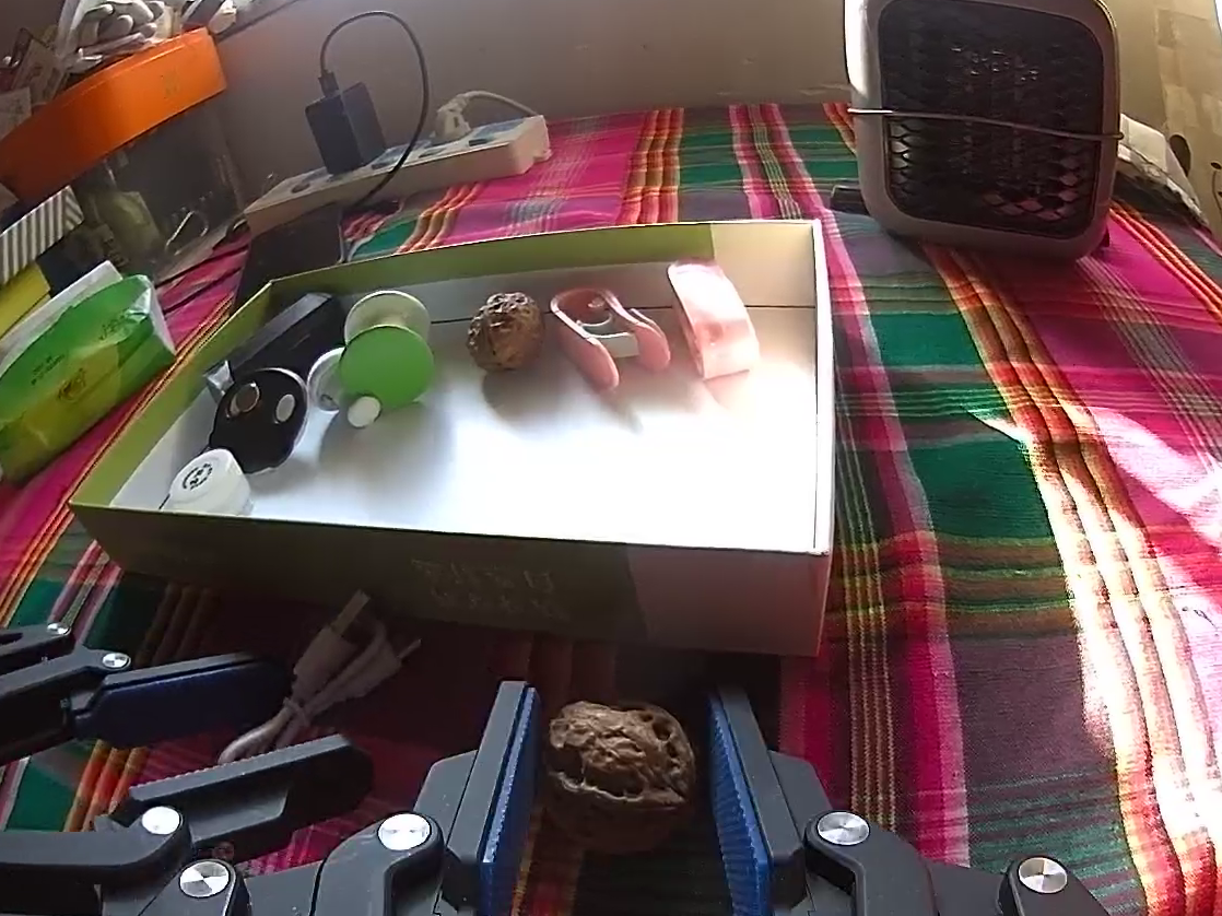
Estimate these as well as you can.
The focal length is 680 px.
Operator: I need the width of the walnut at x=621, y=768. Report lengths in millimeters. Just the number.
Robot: 26
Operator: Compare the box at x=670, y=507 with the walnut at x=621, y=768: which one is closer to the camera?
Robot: walnut
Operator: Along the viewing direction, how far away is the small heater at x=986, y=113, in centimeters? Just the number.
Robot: 19.7
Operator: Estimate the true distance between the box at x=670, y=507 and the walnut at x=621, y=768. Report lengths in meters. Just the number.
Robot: 0.084
